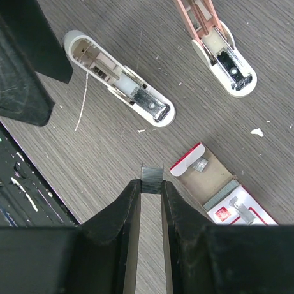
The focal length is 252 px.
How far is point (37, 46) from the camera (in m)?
0.18
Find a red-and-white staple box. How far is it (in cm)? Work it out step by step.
Position in the image: (225, 194)
Edges: (206, 211), (238, 182)
Size in pixels = sqrt((238 - 206)^2 + (211 - 182)^2) = 43 px
Real size ≈ 3.8 cm
Depth = focal length * real size / size in pixels = 252 * 3.8 / 43 = 22.3 cm
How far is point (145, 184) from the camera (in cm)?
14.5
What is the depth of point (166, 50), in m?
0.24
